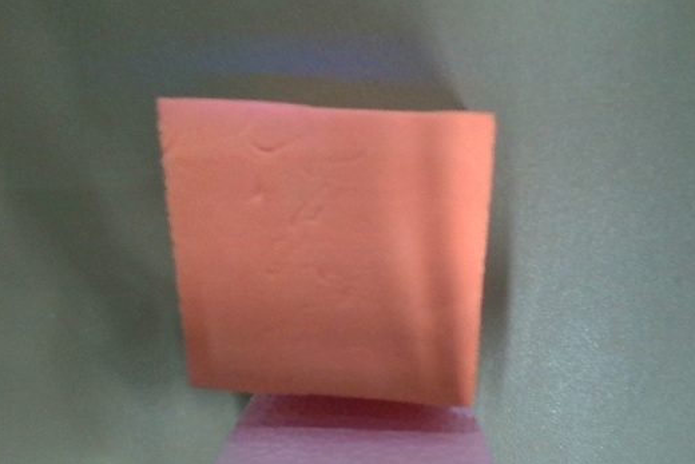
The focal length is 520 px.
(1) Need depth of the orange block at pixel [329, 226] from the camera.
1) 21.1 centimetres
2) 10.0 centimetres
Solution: 2
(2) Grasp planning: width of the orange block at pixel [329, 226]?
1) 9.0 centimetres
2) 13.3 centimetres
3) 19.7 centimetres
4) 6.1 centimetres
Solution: 4
